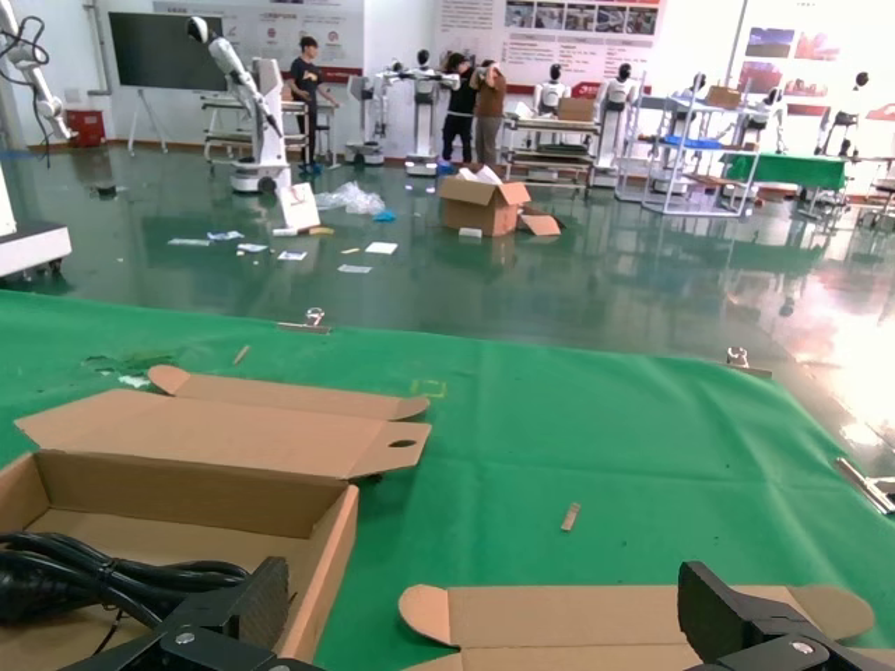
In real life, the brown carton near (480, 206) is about 60 cm long.
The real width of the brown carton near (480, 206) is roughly 34 cm.
